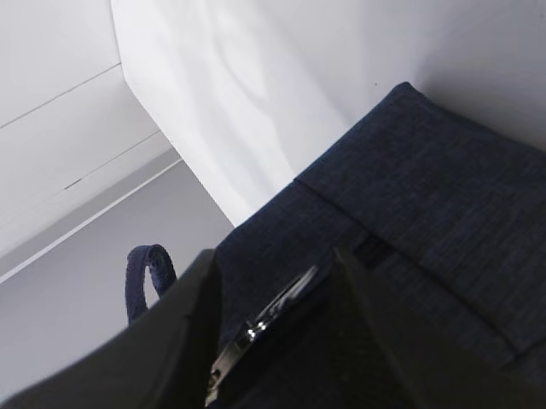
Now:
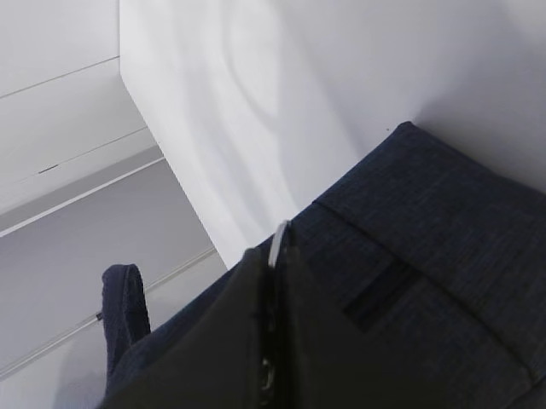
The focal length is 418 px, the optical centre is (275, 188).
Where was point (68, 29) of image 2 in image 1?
[66, 44]
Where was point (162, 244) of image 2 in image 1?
[194, 240]
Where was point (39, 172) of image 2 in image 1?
[66, 188]
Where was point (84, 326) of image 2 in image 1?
hidden
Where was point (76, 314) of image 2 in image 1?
[123, 319]
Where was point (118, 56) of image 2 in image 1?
[119, 63]
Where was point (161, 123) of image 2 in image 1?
[172, 123]
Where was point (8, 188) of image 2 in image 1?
[39, 208]
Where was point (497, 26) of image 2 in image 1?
out of view
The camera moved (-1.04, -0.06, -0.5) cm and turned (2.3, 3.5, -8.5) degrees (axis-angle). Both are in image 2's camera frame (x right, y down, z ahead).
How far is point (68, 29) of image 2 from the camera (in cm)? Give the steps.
Match in image 1: (66, 44)
Lens distortion: small
With the camera's turn undone = (66, 44) rotated by (-2.3, -3.5, 8.5) degrees = (60, 27)
Disparity in x = 60 - 68 = -8 px, too small to triangulate
Estimated depth ≈ 57.0 cm
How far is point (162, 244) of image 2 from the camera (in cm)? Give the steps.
Match in image 1: (194, 240)
Lens distortion: small
With the camera's turn undone = (194, 240) rotated by (-2.3, -3.5, 8.5) degrees = (159, 243)
Disparity in x = 159 - 162 = -3 px, too small to triangulate
Estimated depth ≈ 121.7 cm
